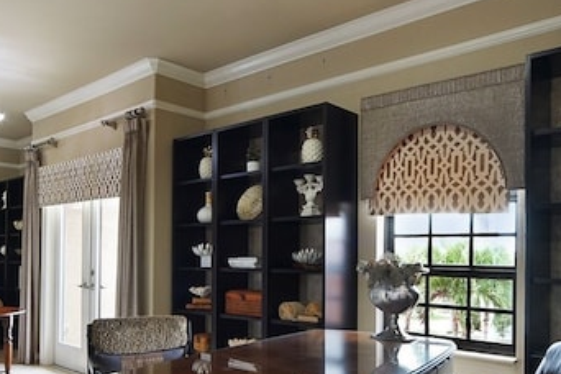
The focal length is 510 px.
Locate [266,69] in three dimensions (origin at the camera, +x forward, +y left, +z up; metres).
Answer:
(4.54, 0.11, 0.99)

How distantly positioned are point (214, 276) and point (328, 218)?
125cm

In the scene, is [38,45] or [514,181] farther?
[38,45]

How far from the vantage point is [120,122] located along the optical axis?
5046 millimetres

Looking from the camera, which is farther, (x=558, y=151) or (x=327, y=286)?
(x=327, y=286)

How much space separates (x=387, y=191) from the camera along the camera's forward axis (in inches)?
141

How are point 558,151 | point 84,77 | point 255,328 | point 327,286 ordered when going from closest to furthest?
point 558,151, point 327,286, point 255,328, point 84,77

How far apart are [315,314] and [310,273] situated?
0.31 meters

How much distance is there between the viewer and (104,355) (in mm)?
2277

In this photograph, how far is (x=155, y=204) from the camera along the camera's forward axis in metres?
4.60

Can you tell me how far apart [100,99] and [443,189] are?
145 inches

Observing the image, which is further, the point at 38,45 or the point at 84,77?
the point at 84,77

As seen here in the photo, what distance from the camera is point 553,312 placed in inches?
109

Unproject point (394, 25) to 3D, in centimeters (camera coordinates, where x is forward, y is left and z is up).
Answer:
(372, -81, 112)

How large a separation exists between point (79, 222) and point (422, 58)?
416cm

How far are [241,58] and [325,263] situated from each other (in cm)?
211

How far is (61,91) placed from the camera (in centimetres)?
557

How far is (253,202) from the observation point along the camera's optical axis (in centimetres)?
415

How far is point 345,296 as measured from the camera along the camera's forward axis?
3619 mm

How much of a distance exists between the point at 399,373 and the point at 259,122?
8.54ft

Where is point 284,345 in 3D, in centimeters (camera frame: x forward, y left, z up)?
(243, -2, -79)

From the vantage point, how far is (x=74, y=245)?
580cm

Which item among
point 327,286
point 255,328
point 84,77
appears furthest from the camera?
point 84,77
